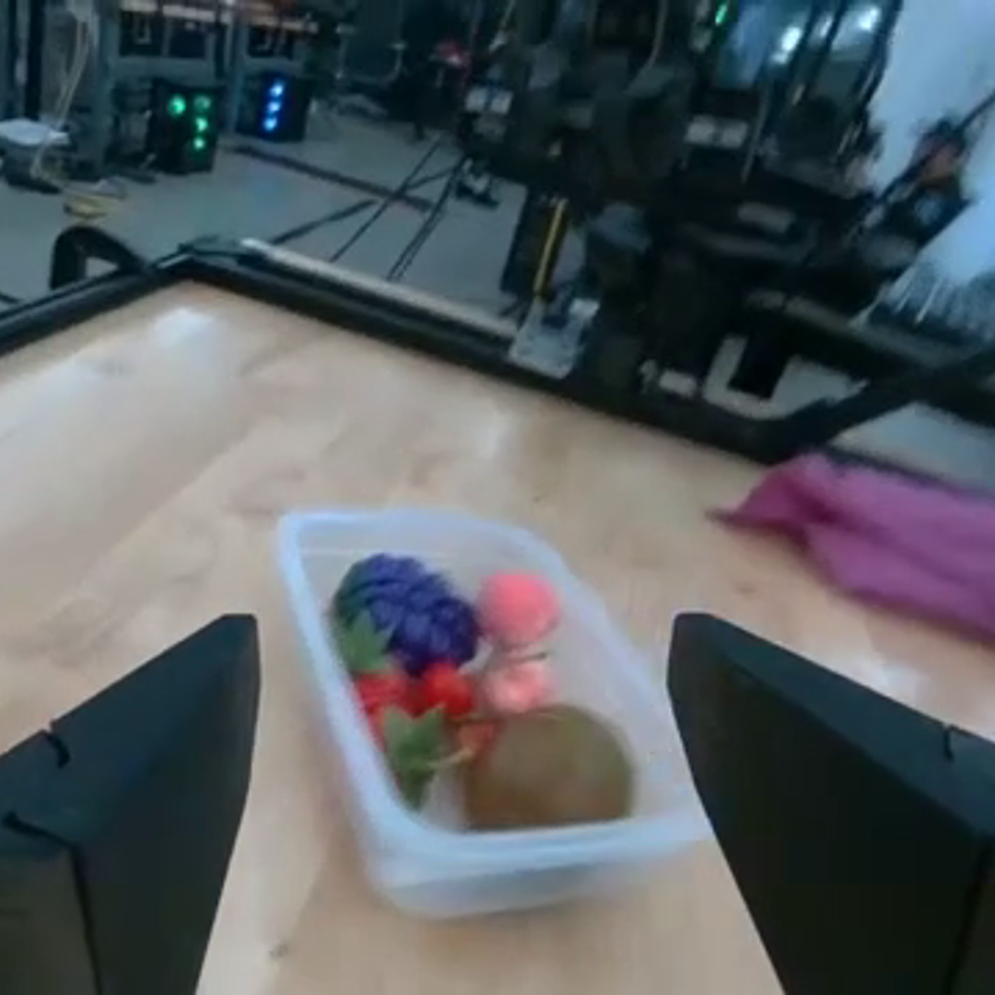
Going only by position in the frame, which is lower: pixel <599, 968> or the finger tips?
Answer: Pixel <599, 968>
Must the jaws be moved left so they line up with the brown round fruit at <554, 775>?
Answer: No
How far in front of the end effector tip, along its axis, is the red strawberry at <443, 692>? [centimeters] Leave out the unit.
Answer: 19.2
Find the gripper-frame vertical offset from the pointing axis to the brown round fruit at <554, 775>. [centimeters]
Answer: 11.6 down
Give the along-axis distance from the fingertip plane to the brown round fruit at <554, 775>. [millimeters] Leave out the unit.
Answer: 133
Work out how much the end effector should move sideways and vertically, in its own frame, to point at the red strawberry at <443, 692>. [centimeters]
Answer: 0.9 right, 12.3 down
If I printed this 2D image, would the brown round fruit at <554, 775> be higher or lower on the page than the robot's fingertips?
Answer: Lower
